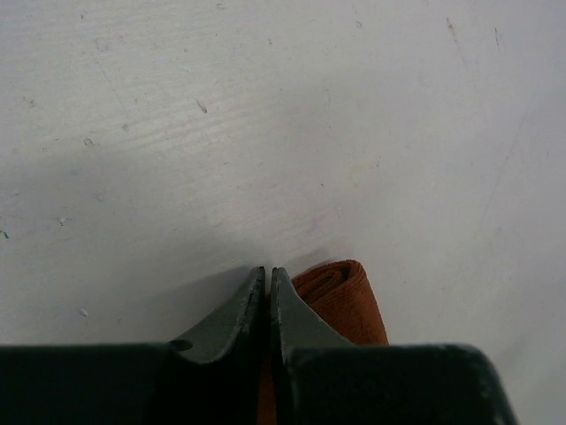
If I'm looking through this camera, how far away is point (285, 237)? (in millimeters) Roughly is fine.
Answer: 160 mm
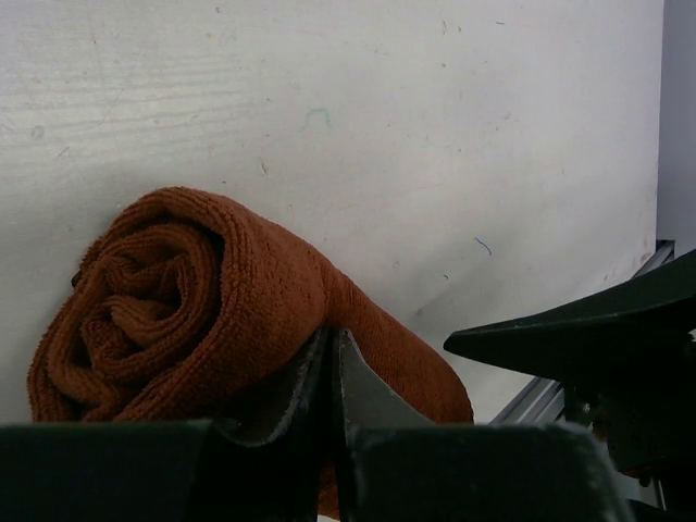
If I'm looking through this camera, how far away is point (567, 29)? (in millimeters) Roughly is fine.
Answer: 340 mm
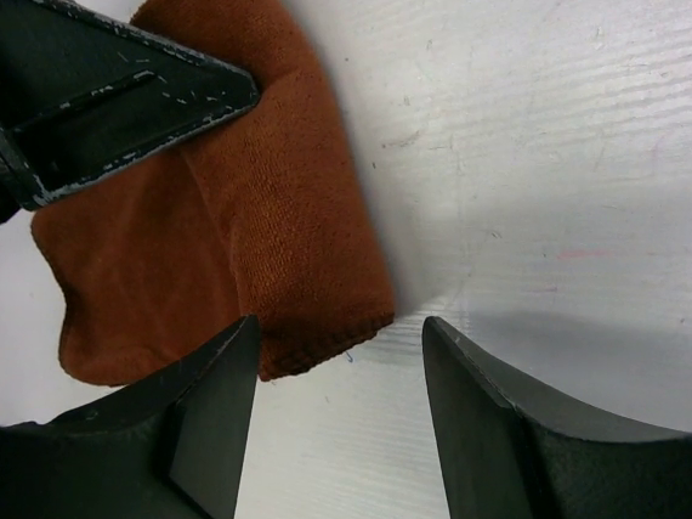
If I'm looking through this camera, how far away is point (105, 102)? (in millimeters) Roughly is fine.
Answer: 155 mm
